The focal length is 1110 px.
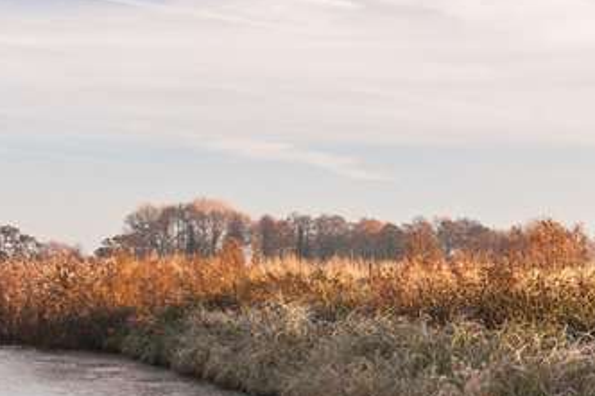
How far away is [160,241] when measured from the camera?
60.4 meters

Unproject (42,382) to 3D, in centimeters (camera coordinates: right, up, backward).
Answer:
(-574, -422, -2620)

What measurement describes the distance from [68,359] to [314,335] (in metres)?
11.1

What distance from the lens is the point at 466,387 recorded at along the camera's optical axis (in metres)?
16.0

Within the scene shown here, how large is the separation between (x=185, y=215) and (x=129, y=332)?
28491mm

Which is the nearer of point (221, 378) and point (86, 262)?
point (221, 378)

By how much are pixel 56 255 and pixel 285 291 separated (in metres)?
17.2

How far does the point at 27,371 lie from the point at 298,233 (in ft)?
145

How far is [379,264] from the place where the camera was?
1187 inches

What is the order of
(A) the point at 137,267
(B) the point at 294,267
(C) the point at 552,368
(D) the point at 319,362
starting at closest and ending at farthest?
1. (C) the point at 552,368
2. (D) the point at 319,362
3. (B) the point at 294,267
4. (A) the point at 137,267

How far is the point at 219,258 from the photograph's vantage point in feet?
120

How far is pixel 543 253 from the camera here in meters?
20.3

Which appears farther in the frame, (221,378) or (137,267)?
(137,267)

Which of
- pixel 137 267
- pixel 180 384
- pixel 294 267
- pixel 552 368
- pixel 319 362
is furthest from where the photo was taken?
pixel 137 267

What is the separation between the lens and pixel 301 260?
3501 cm

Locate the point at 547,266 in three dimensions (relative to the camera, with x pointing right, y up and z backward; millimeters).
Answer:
(4551, -1242, -19921)

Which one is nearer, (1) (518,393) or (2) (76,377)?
(1) (518,393)

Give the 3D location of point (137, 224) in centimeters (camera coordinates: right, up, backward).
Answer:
(-926, -162, -6709)

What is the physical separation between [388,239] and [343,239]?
13.1 ft

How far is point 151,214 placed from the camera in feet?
224

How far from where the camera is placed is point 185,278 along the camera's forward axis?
3639cm

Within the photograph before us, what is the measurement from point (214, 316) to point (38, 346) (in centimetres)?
978

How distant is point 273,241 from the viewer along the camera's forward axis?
232ft
